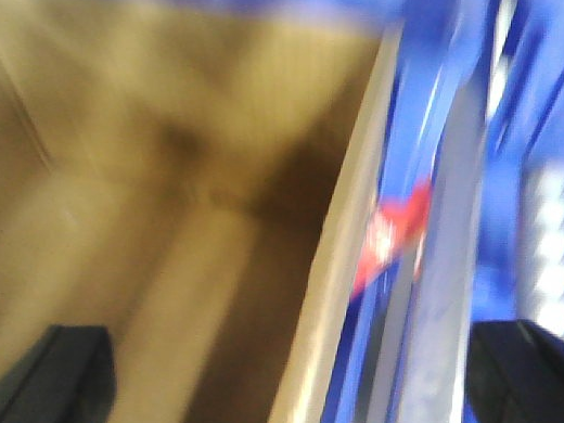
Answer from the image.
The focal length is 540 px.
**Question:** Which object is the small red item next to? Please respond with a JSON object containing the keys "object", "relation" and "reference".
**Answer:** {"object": "red item", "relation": "next to", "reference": "brown box"}

**Question:** depth of the carton seen at (130, 208)
Use metres. No need to be exact.
**Answer:** around 0.45 m

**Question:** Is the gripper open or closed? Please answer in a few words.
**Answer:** The gripper is open.

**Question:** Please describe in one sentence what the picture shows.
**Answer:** The picture is a blurry close view into an open brown box, with a red item, grey objects and a blue background to its right, and dark gripper fingers at the two lower corners.

